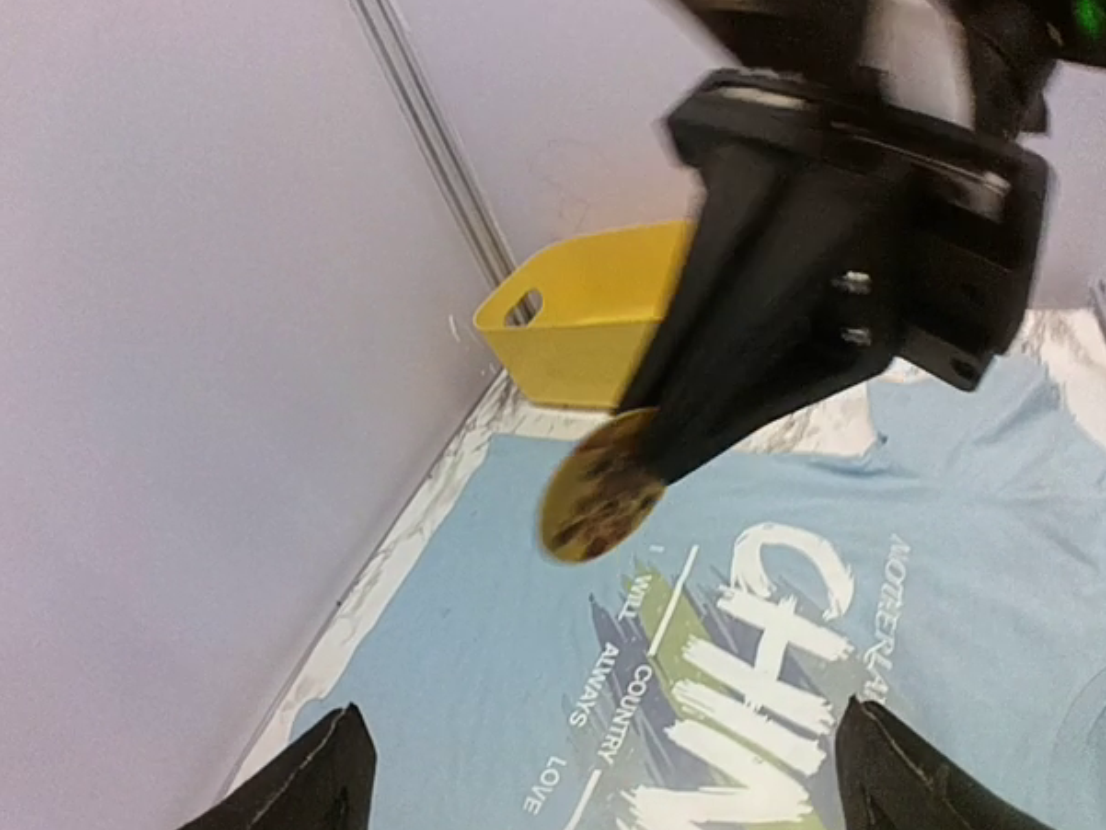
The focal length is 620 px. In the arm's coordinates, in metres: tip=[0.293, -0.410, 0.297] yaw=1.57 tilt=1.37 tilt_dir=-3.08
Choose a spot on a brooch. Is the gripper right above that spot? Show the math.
Brooch: pixel (604, 490)
Where the gripper would land: below the picture
Error right in the picture ≈ 0.002 m
Error up in the picture ≈ 0.060 m
Picture right, in the arm's axes = (cos(yaw), sin(yaw)) = (cos(1.57), sin(1.57)) = (0.001, 1.000)
Picture up, in the arm's axes = (-sin(yaw), cos(yaw)) = (-1.000, 0.001)
Move = error right × picture right + error up × picture up = 0.002 × (0.001, 1.000) + 0.060 × (-1.000, 0.001) = (-0.060, 0.002) m
New position = tip + move = (0.293, -0.410) + (-0.060, 0.002) = (0.233, -0.408) m
Distance to move = √((-0.060)² + 0.002²) = 0.060 m
Lined up (within 0.02 m)? 0.060 ≥ 0.02, so no
